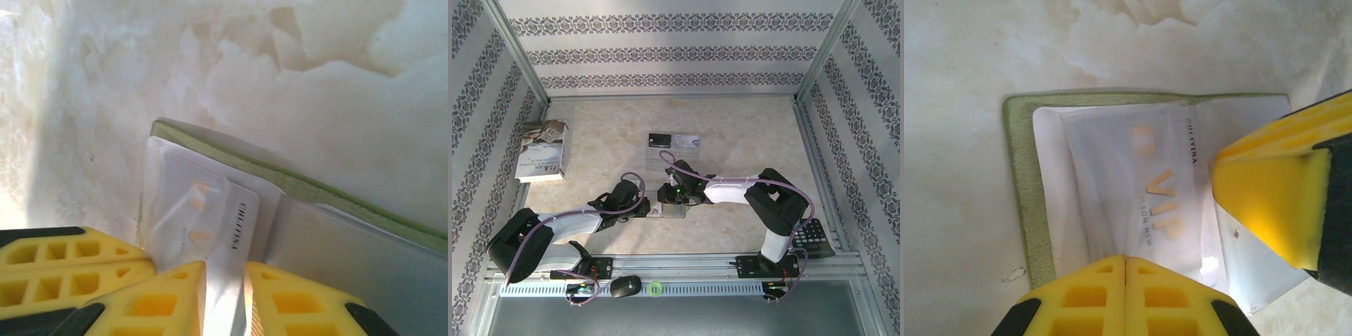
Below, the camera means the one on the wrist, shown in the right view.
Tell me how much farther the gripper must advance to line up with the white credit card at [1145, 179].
2.3 cm
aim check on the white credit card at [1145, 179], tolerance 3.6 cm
Yep
